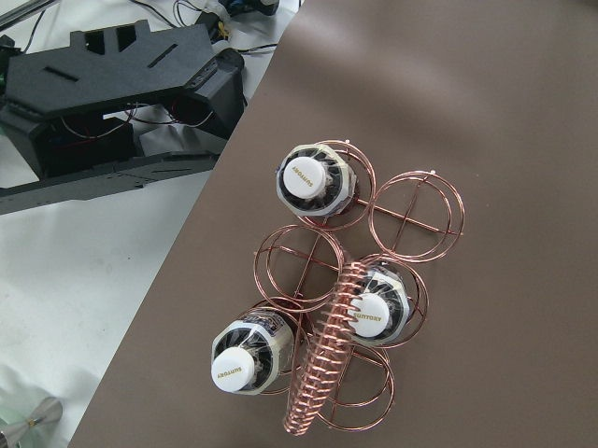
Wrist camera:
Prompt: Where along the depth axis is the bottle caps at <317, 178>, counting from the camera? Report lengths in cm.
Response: 31.8 cm

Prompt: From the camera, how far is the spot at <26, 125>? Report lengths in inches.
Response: 18.8 in

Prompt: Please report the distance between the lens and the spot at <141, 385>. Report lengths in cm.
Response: 56.7 cm

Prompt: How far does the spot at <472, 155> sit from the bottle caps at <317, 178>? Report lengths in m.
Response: 0.275 m

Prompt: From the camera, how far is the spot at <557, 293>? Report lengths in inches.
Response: 19.7 in

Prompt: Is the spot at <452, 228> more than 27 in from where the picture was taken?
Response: no

